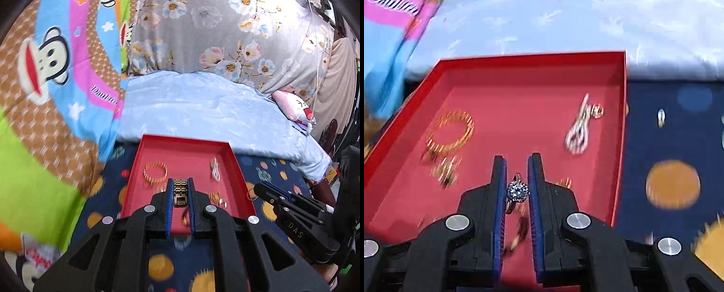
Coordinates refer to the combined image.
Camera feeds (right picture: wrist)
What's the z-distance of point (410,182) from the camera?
That's 0.297 metres.

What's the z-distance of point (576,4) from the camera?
That's 0.413 metres.

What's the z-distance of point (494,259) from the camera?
That's 0.074 metres.

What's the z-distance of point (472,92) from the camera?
That's 0.373 metres.

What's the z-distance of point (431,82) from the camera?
That's 0.347 metres.

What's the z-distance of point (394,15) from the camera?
That's 0.435 metres.

